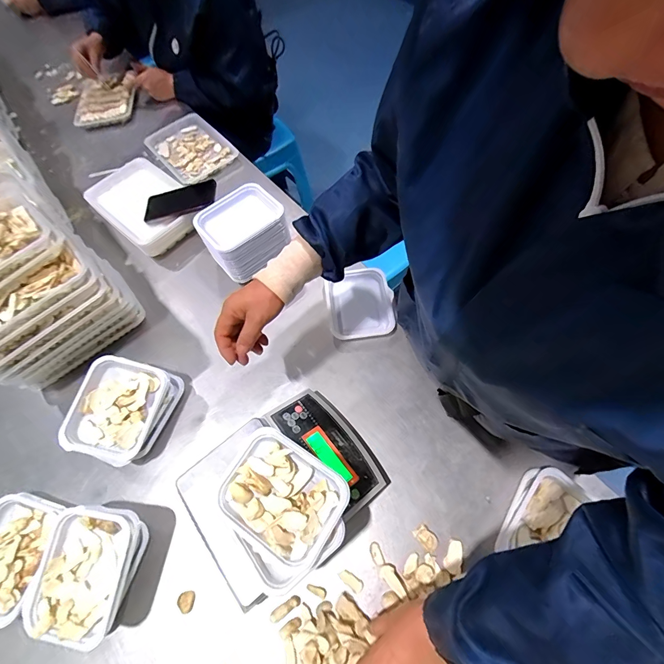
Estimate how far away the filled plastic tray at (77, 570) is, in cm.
46.8
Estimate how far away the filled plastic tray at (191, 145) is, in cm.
91.0
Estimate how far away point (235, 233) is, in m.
0.641
